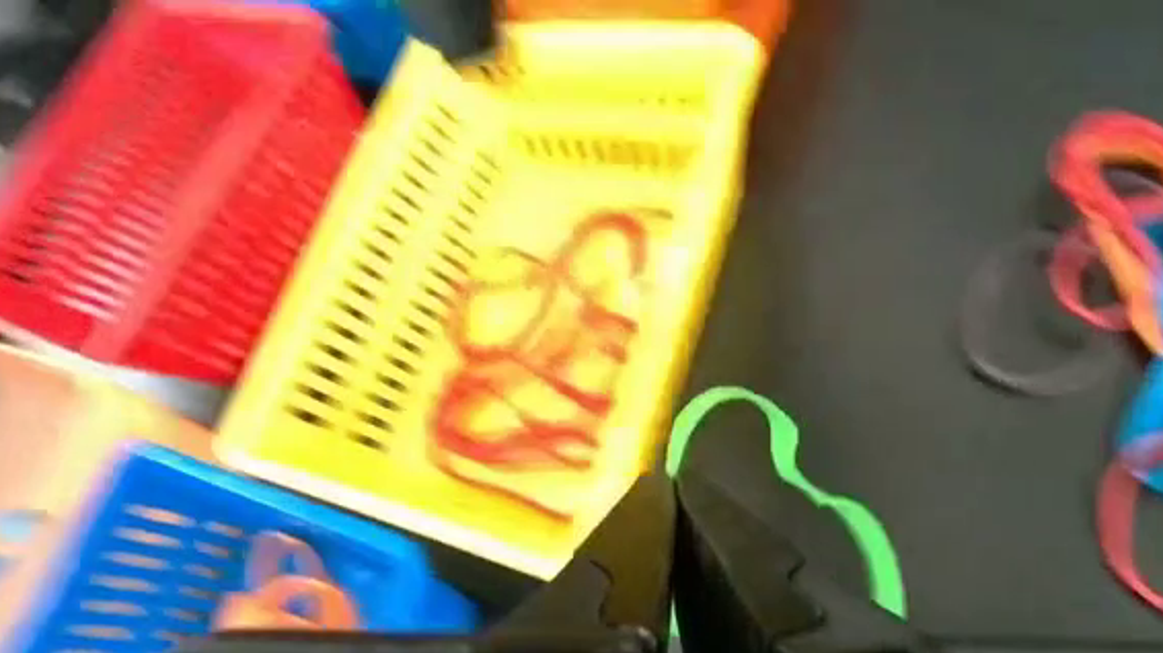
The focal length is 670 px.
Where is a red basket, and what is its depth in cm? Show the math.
Location: (134, 245)
Edges: (44, 115), (300, 243)
Size in the image = √((300 − 44)² + (243 − 115)²) = 286 px
Physical size ≈ 11.8 cm
Distance from the camera = focal length × physical size ÷ size in the image = 670 × 11.8 ÷ 286 = 27.6 cm
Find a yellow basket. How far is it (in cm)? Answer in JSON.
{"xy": [527, 150], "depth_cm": 25.1}
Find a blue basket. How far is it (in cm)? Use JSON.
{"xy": [151, 565], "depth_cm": 20.2}
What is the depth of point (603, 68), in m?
0.205
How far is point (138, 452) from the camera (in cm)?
19.0
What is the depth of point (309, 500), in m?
0.173
